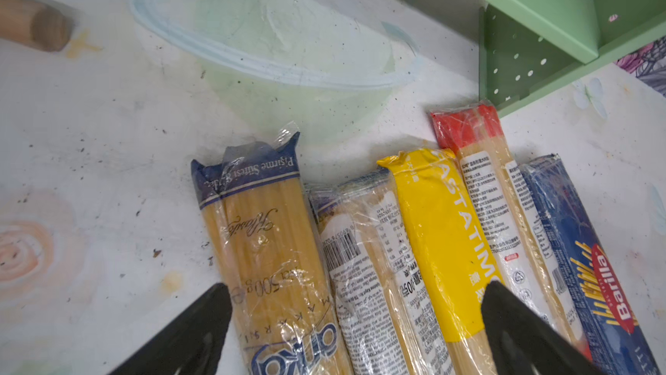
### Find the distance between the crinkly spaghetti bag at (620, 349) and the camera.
approx. 254 millimeters

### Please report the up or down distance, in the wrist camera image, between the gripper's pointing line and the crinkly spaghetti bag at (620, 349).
189 millimeters down

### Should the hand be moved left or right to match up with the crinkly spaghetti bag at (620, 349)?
right

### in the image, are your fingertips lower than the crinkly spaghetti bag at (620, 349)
no

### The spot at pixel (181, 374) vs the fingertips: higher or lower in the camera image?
lower

